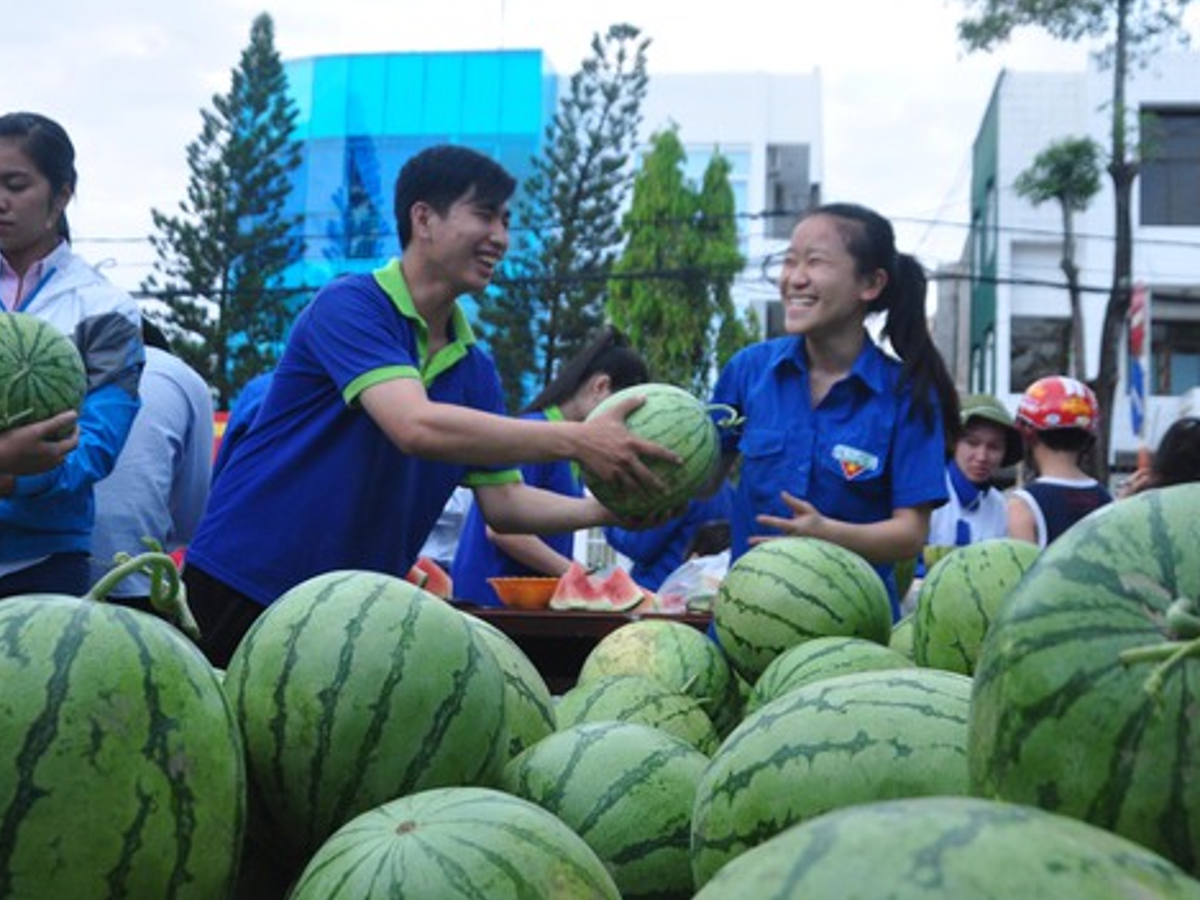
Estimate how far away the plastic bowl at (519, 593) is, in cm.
521.1
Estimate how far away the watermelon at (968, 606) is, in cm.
239.1
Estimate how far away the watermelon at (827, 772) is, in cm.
129.7
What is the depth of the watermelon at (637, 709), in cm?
239.1
